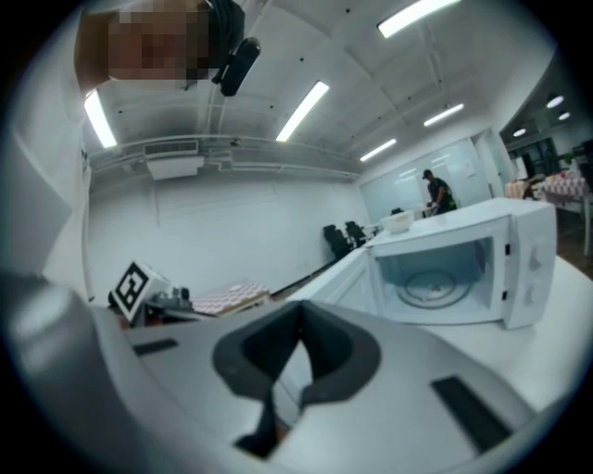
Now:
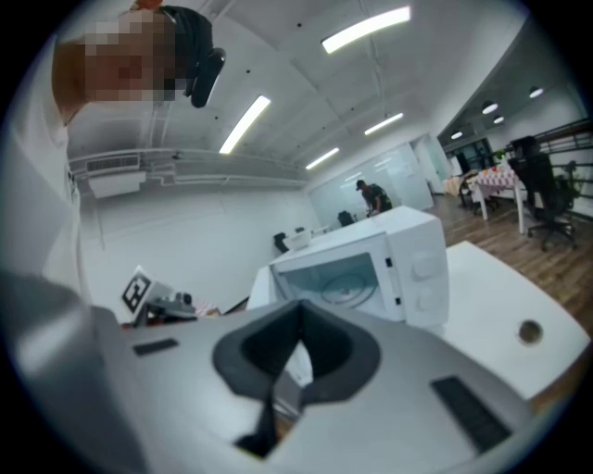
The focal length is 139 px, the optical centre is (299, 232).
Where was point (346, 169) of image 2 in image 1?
[402, 164]
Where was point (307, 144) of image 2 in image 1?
[361, 135]
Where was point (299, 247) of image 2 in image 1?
[397, 231]
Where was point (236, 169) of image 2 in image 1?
[290, 158]
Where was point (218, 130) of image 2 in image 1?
[273, 118]
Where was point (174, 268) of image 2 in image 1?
[225, 248]
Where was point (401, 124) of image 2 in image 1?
[461, 116]
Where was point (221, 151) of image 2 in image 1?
[278, 139]
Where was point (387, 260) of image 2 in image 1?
[507, 247]
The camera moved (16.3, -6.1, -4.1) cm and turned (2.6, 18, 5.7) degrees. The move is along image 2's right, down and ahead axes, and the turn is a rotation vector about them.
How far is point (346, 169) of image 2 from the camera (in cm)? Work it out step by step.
In image 1: (402, 164)
Lens distortion: too large to triangulate
Estimated depth ~ 495.5 cm
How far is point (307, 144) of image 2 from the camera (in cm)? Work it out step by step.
In image 1: (361, 135)
Lens distortion: too large to triangulate
Estimated depth ~ 456.1 cm
